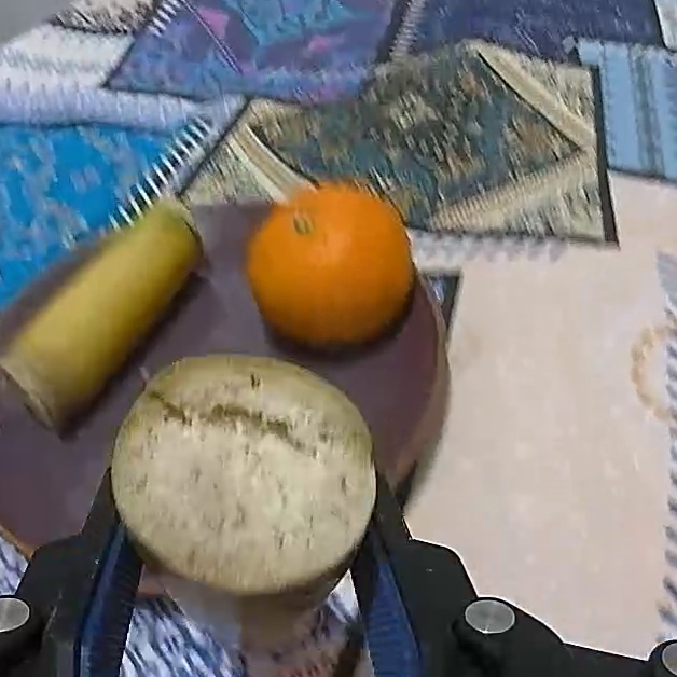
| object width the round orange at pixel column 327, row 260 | 6.1 cm |
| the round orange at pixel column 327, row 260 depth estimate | 23.6 cm |
